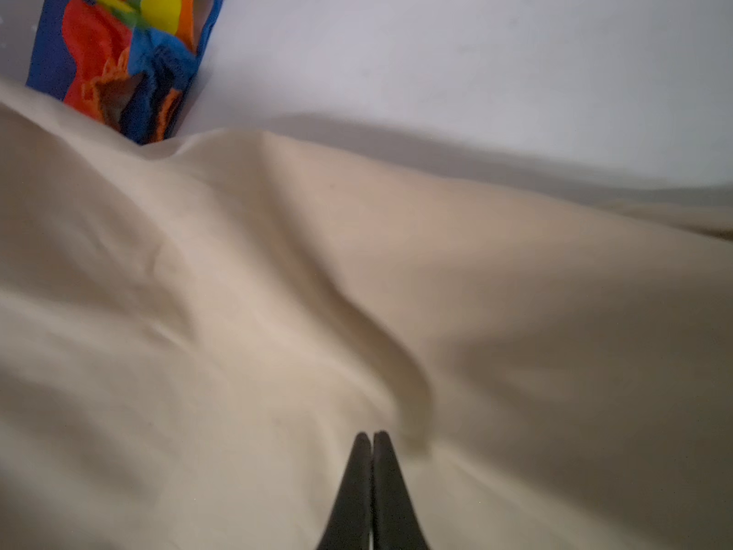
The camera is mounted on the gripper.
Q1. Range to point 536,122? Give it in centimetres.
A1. 14.8 cm

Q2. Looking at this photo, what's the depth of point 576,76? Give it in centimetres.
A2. 14.5 cm

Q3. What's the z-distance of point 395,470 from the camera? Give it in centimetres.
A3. 7.7 cm

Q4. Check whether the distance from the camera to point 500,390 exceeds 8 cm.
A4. yes

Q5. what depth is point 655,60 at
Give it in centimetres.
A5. 13.2 cm

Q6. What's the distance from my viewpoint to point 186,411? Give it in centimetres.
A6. 14.7 cm

